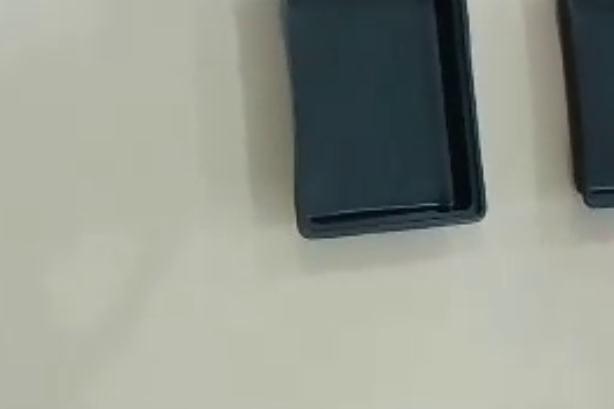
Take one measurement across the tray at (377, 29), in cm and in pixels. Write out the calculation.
Actual size: about 12.7 cm
Opposite edges: (293, 98), (470, 84)
Apparent size = sqrt((470 - 293)^2 + (98 - 84)^2) = 178 px
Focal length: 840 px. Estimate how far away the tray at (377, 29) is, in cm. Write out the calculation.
Distance from the camera = focal length * actual size / apparent size = 840 * 12.7 / 178 = 59.9 cm
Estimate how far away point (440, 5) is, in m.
0.595
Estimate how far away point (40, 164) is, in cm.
52.1
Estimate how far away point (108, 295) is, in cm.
54.0
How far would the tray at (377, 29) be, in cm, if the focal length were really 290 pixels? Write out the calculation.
Distance from the camera = focal length * actual size / apparent size = 290 * 12.7 / 178 = 20.7 cm
